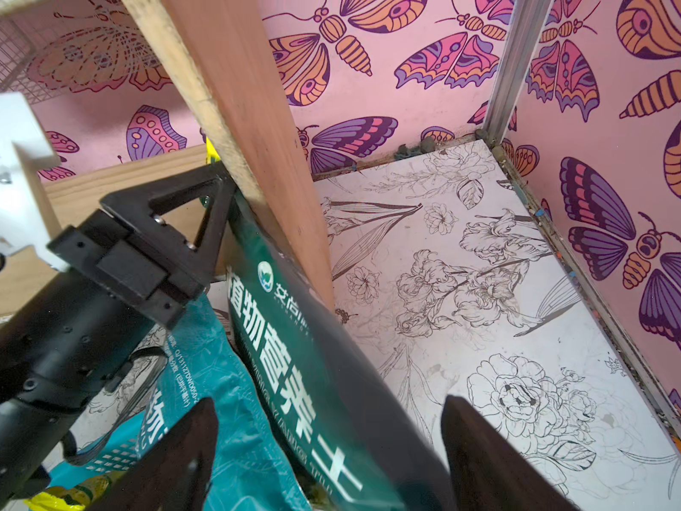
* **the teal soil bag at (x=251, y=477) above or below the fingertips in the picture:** below
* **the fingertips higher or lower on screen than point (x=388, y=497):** higher
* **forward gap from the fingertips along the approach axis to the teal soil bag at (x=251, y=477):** 38 mm
